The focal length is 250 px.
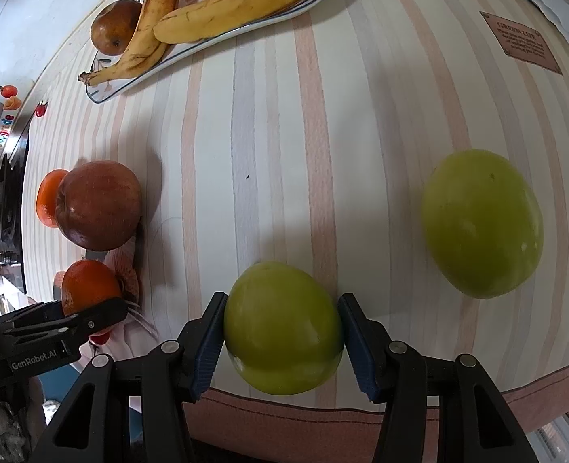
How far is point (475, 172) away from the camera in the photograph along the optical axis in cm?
6.6

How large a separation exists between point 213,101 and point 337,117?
83mm

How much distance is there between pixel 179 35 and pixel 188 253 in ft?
0.507

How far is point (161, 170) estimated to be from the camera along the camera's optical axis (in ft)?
0.521

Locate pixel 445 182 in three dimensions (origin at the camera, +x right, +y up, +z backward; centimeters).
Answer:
(5.8, 1.8, -7.6)

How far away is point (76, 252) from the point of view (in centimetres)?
20.5

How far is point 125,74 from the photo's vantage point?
13.7cm

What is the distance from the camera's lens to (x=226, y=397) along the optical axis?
146 millimetres

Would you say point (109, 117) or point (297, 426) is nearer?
point (297, 426)

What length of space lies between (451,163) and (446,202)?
17mm

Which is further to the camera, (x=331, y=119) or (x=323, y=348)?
(x=331, y=119)

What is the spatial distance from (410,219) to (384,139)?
4.3cm

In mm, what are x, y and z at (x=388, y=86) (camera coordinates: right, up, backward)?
(58, 81, -113)

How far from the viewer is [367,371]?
0.069 metres

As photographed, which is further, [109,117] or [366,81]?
[109,117]

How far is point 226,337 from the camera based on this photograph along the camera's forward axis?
0.096 metres

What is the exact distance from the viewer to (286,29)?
0.427 feet
